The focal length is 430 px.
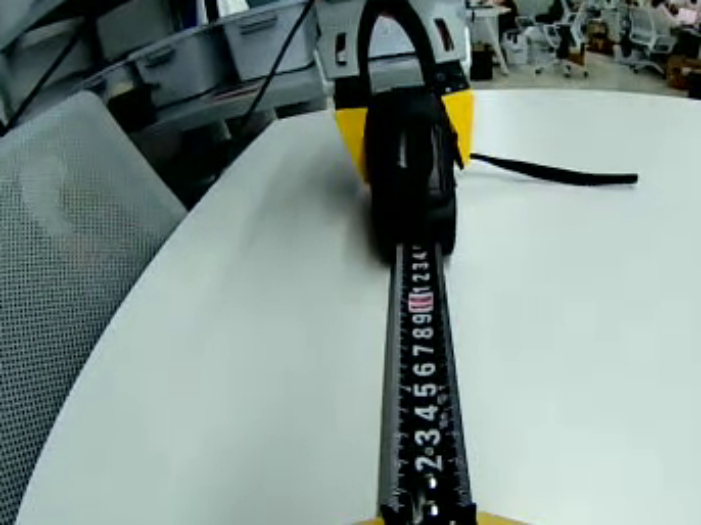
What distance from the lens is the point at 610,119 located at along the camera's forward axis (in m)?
0.409

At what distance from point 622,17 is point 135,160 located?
557.1 cm

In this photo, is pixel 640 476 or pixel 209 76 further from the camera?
pixel 209 76

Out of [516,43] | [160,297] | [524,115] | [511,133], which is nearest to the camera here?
[160,297]

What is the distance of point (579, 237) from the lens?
23.0 centimetres

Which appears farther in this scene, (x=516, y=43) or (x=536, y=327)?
(x=516, y=43)

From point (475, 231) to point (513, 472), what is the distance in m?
0.159

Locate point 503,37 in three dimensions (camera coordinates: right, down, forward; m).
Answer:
(1.415, -2.332, 3.766)

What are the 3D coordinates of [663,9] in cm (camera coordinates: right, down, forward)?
(321.3, -302.8, 326.9)

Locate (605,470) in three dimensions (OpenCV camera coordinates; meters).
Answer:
(0.085, 0.071, 0.116)

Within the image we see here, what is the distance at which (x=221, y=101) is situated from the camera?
112.2 cm

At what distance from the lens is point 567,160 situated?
323 millimetres

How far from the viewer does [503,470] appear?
128mm

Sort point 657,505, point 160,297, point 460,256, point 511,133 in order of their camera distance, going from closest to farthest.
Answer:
point 657,505, point 460,256, point 160,297, point 511,133

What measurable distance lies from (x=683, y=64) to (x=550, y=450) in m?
4.818

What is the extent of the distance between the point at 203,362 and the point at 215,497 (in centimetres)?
7.9

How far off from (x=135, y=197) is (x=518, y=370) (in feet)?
1.127

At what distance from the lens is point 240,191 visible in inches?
15.51

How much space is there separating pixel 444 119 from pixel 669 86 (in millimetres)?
4648

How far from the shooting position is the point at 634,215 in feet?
0.783

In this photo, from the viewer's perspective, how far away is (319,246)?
10.92 inches

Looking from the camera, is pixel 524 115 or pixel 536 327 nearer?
pixel 536 327

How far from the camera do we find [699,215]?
22.8 cm
